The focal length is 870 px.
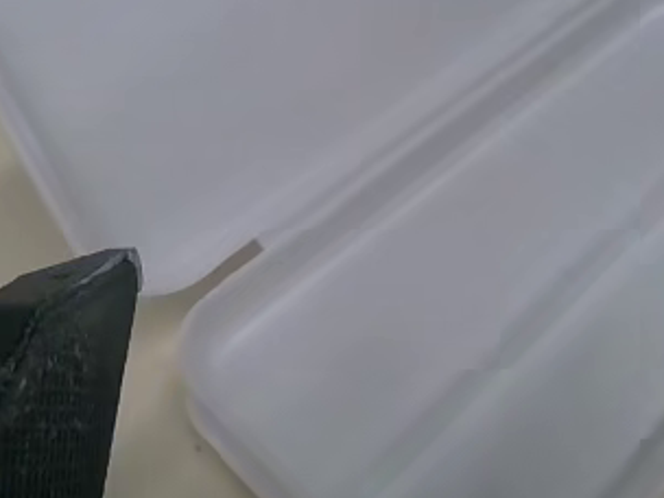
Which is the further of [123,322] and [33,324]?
[123,322]

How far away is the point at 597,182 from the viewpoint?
0.725 feet

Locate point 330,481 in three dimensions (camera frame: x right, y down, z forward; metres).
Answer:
(0.000, 0.046, 0.175)

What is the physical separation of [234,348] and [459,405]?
50 millimetres

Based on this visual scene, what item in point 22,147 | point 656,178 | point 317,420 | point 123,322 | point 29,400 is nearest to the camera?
point 29,400

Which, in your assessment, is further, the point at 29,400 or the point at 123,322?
the point at 123,322

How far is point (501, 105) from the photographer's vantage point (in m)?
0.235

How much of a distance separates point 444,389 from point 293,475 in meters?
0.037

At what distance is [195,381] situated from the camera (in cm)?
18.4

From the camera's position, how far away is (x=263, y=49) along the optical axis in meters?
0.184

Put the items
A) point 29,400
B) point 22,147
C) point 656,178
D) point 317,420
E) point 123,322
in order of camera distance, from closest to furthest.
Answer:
point 29,400 < point 123,322 < point 22,147 < point 317,420 < point 656,178

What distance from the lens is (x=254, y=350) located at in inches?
7.55

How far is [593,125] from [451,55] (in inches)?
1.71

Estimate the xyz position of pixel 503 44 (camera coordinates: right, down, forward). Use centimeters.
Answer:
(4.8, -5.7, 24.0)

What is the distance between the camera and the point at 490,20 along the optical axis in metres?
0.232

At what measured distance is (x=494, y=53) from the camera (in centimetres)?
23.8

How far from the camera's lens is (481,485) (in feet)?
0.575

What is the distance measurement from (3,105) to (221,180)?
5.5cm

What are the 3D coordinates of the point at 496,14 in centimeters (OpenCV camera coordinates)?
(4.5, -6.4, 23.3)

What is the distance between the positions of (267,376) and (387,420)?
27 millimetres

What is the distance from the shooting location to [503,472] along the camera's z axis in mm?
177

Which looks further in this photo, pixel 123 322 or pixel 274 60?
pixel 274 60

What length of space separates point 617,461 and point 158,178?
4.30 inches
